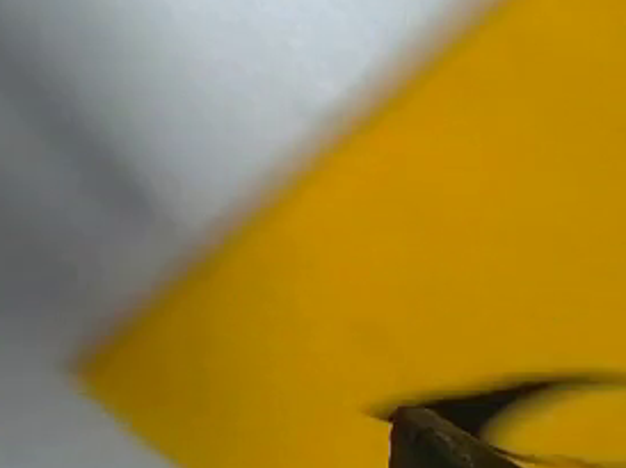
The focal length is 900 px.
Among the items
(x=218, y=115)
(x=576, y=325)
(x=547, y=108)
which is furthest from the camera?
(x=576, y=325)

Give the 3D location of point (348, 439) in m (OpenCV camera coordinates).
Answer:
(0.010, 0.061, 0.264)

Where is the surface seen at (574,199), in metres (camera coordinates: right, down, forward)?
(0.069, -0.008, 0.255)

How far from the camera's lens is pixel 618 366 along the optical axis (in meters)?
0.279

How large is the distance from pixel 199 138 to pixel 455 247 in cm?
7.6

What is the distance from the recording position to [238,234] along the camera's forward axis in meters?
0.234

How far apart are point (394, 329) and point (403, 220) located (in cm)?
3.2

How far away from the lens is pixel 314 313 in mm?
247

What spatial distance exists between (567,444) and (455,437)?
174 mm

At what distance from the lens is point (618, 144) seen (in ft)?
0.829

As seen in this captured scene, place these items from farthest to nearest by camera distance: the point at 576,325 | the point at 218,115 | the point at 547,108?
1. the point at 576,325
2. the point at 547,108
3. the point at 218,115

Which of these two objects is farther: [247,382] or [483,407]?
[483,407]

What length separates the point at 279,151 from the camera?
0.230m

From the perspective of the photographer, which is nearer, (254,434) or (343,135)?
(343,135)

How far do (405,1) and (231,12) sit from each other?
4.2cm

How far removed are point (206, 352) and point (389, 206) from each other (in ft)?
0.203

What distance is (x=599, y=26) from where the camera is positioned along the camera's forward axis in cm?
24.0

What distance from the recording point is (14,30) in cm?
20.3

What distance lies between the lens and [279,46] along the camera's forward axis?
0.725ft

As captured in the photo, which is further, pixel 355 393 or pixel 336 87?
pixel 355 393

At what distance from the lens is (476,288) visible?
257 mm

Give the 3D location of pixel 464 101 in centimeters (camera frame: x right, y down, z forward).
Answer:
(3.7, -3.2, 23.7)

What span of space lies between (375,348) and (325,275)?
2.8 centimetres
